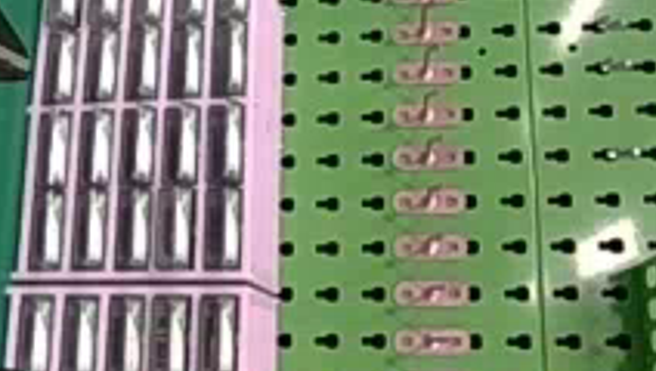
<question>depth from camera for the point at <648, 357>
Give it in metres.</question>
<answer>0.651 metres</answer>
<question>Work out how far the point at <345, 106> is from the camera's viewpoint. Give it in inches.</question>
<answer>30.4 inches</answer>
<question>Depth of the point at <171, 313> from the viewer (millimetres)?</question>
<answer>563 millimetres</answer>
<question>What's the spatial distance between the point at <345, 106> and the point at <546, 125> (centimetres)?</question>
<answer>22.3 centimetres</answer>
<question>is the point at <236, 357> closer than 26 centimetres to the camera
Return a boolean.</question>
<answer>false</answer>
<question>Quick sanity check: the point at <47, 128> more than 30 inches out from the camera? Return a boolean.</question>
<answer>false</answer>
